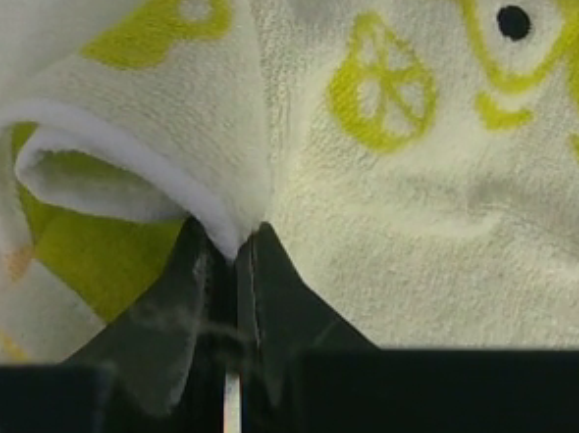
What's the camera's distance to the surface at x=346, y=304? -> 190 millimetres
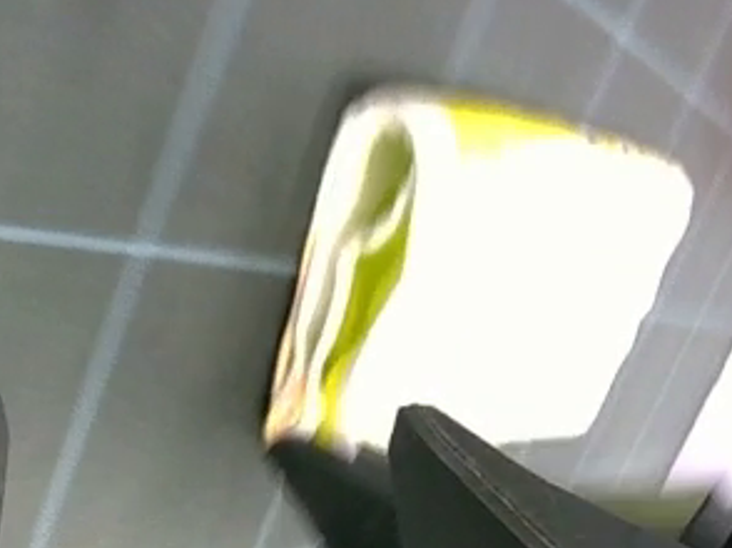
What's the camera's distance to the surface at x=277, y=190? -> 260 millimetres
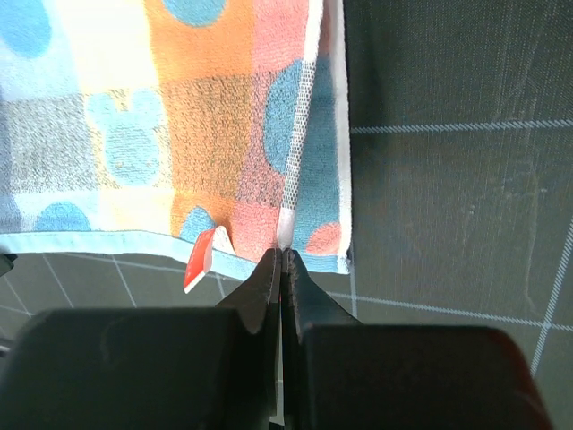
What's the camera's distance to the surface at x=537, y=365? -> 200 millimetres
